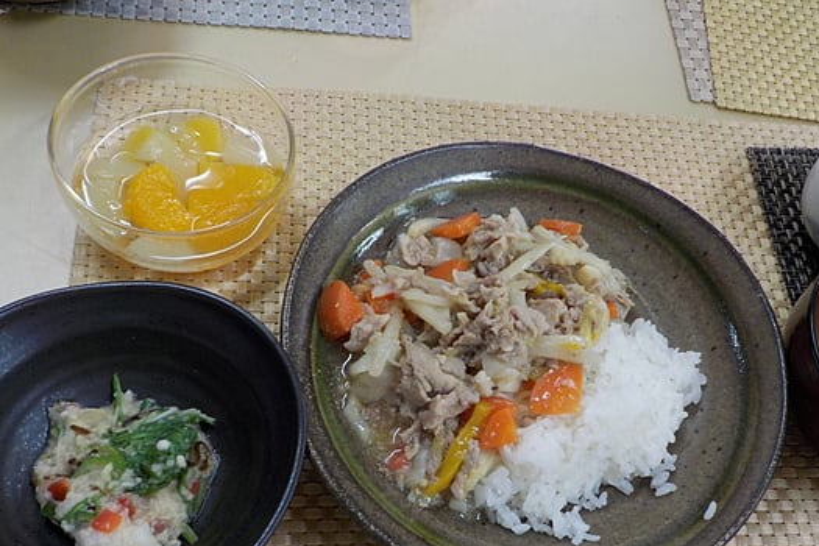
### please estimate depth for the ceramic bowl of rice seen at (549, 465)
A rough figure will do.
About 0.47 metres.

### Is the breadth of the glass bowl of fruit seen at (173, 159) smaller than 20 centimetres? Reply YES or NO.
YES.

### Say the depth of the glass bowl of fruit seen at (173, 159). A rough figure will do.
About 0.51 metres.

